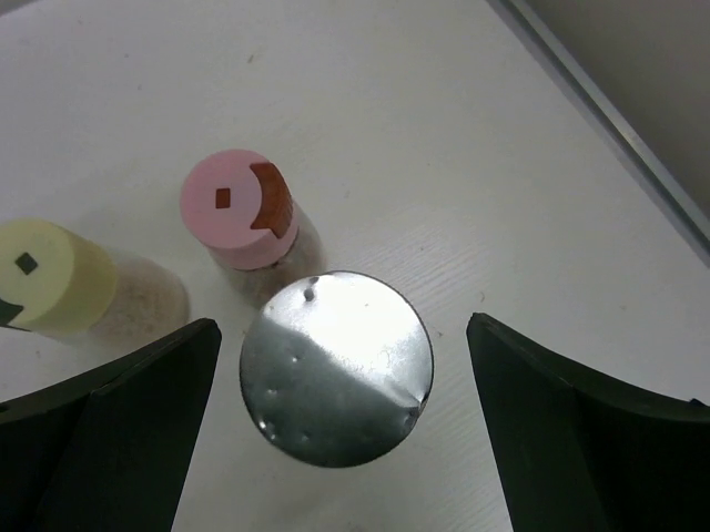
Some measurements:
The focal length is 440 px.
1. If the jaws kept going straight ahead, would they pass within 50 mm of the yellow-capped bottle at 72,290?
no
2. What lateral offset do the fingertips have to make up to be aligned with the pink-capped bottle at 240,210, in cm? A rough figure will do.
4 cm left
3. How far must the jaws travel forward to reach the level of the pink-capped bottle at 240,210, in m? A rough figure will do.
0.06 m
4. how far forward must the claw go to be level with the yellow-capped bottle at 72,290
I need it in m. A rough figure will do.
0.03 m
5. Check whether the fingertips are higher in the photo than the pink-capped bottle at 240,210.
no
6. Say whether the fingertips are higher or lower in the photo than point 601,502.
higher
